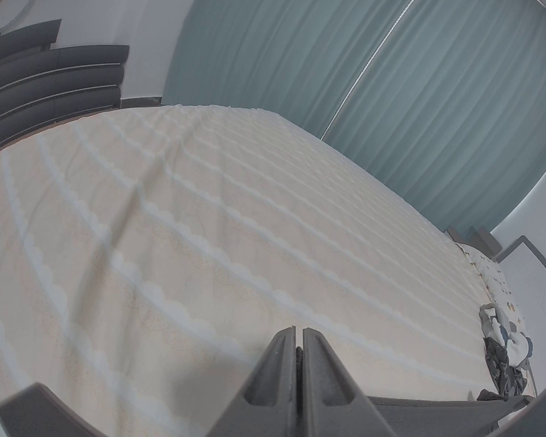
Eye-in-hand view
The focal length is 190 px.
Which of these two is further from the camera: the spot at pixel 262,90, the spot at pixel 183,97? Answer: spot at pixel 183,97
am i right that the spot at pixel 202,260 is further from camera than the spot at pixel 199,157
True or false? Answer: false
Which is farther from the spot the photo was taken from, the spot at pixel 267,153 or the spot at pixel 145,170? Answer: spot at pixel 267,153
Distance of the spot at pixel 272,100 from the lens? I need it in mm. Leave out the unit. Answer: 1332
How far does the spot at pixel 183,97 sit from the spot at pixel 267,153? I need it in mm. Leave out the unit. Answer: 1743
